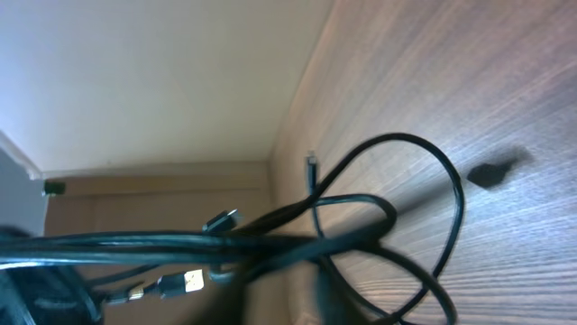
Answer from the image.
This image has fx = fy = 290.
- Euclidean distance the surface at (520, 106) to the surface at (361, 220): 31 centimeters.
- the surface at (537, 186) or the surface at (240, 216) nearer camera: The surface at (537, 186).
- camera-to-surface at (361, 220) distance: 51 centimeters.
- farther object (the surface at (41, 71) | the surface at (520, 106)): The surface at (41, 71).
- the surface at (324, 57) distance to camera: 63 centimeters.
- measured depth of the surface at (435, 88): 34 centimeters.
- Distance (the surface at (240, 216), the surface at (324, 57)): 64 centimeters.
